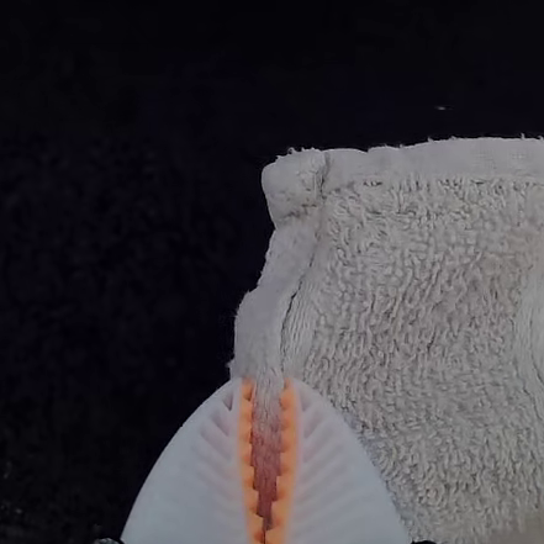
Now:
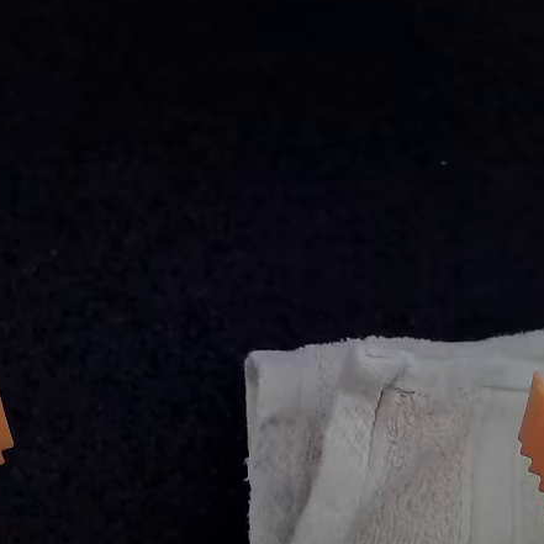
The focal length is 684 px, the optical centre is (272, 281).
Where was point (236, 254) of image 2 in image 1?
[208, 256]
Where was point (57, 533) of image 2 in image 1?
out of view
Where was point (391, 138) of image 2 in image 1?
[376, 81]
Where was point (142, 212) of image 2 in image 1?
[88, 215]
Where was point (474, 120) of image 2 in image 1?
[469, 49]
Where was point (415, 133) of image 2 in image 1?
[403, 72]
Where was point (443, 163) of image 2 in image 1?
[440, 107]
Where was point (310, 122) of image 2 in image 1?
[277, 70]
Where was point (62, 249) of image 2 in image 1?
[0, 276]
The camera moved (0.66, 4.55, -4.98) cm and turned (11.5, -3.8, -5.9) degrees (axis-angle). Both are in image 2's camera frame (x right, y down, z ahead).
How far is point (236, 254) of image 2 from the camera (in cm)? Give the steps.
Match in image 1: (208, 256)
Lens distortion: small
Corrected for the turn = (208, 256) rotated by (-11.5, 3.8, 5.9) degrees = (249, 390)
Parallax in y = 390 - 254 = 136 px
Pixels from centre = 390 - 281 = 109 px
Depth = (focal length · move down - pixels from centre · move ahead) / parallax = (684 · 4.55 - 109 · (-4.98)) / 136 = (3112.2 - (-542.82)) / 136 = 3655.02 / 136 = 26.9 cm
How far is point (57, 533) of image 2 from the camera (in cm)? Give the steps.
Match in image 1: out of view, so can't triangulate
Depth ≈ 21.1 cm
